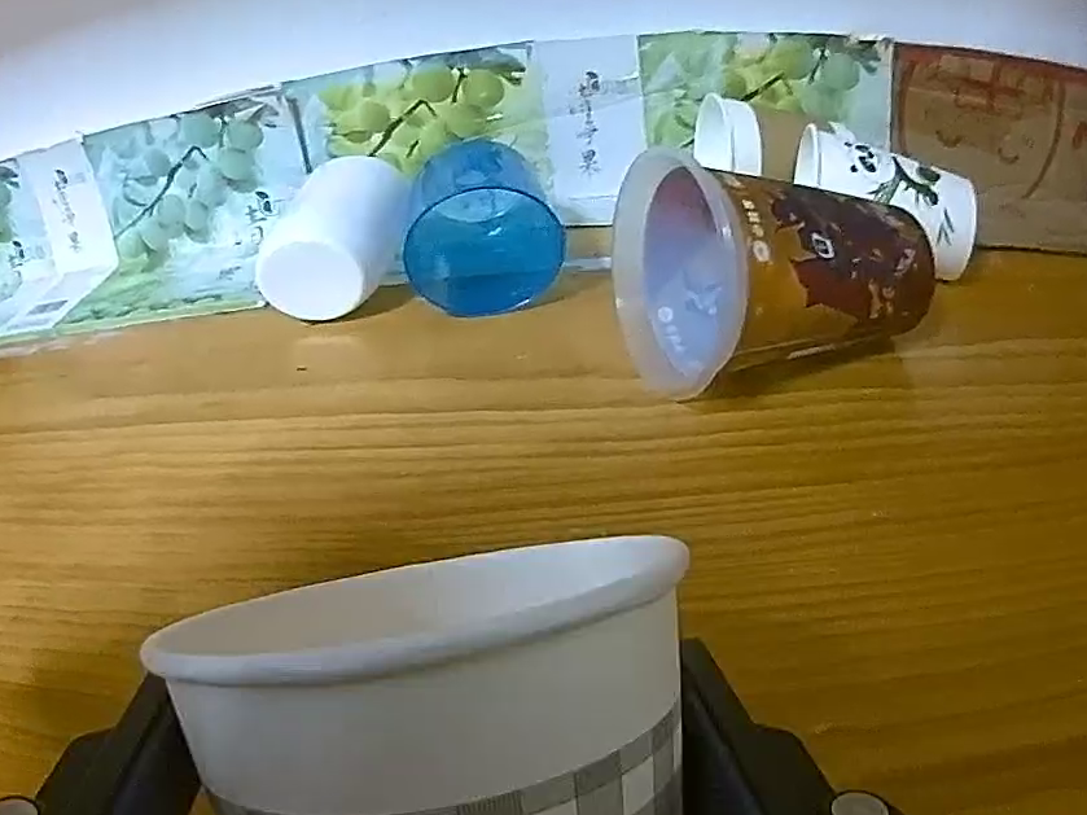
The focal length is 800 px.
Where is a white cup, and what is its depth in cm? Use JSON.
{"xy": [327, 255], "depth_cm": 36.0}
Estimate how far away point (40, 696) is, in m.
0.209
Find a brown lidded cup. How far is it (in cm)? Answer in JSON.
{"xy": [775, 290], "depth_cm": 24.0}
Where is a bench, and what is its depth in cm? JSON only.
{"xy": [1007, 568], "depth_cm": 18.7}
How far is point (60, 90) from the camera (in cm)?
46.1
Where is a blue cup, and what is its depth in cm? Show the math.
Pixel: (485, 248)
Endpoints: (406, 273), (543, 194)
Apparent size = sqrt((543 - 406)^2 + (273 - 194)^2) = 158 px
Actual size: about 7.0 cm
Distance = focal length * actual size / apparent size = 800 * 7.0 / 158 = 35.4 cm
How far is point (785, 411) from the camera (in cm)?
26.7
